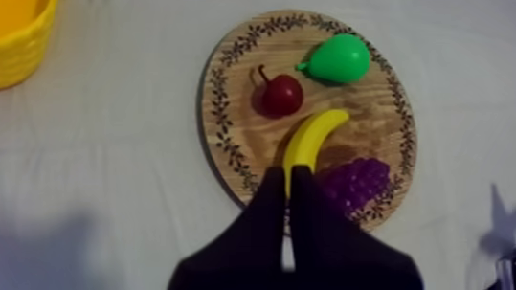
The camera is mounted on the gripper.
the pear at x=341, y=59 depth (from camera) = 0.483 meters
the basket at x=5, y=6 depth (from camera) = 0.357 meters
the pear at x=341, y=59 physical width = 0.080 meters
